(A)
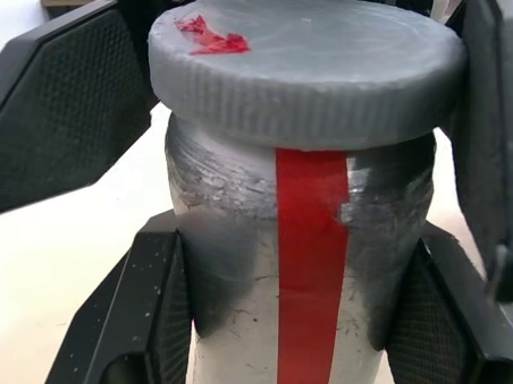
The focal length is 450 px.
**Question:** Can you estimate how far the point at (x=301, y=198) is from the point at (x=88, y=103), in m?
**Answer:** About 0.040 m

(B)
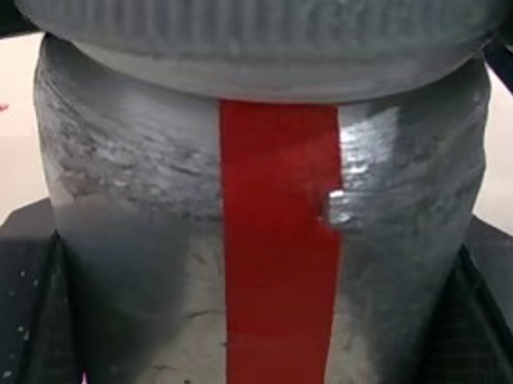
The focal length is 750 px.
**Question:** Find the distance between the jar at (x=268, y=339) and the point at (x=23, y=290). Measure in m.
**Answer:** About 0.023 m

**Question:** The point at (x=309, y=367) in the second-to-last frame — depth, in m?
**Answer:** About 0.076 m

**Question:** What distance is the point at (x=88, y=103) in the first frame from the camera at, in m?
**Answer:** About 0.074 m

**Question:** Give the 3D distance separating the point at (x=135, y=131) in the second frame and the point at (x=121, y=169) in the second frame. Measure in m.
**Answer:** About 0.004 m

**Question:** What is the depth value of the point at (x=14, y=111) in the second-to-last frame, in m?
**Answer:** About 0.063 m

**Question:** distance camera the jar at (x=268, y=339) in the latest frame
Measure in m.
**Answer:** About 0.069 m

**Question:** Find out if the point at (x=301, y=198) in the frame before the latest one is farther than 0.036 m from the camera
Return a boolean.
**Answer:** True

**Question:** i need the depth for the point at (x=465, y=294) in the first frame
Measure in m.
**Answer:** About 0.064 m

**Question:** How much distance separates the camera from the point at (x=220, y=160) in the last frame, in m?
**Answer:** About 0.061 m

